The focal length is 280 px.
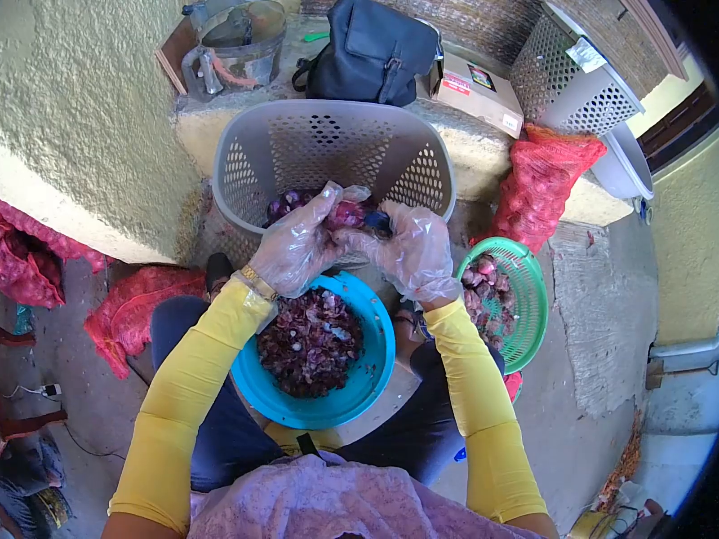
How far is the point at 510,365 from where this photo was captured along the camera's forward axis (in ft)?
1.88

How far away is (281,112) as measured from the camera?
50.3 cm

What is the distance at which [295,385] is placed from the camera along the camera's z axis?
2.283 ft

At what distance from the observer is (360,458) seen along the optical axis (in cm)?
38.4

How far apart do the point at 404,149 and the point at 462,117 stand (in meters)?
0.22

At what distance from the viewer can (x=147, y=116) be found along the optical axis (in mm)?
384

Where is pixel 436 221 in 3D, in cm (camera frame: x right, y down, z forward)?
(9.2, -5.6, 31.9)

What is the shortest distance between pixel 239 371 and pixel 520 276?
0.76 m

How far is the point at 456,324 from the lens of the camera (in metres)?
0.31

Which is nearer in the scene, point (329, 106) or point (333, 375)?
point (329, 106)

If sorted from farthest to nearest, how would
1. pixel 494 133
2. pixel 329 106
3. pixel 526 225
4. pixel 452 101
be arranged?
pixel 526 225, pixel 494 133, pixel 452 101, pixel 329 106

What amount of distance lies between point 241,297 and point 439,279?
224 mm

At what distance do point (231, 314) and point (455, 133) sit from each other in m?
0.67

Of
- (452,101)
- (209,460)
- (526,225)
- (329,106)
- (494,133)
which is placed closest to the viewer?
(209,460)

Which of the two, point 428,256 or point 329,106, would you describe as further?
point 329,106

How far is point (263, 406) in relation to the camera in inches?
22.24

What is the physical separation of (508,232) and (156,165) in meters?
1.01

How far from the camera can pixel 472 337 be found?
1.030ft

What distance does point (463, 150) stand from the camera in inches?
28.07

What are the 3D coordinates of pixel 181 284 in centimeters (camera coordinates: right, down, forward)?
(-47.3, 4.2, 63.2)

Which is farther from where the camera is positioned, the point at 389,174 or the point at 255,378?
the point at 389,174

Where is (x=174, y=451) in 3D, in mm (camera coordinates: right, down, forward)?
(-187, 195, 195)

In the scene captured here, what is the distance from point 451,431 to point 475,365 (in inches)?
5.30
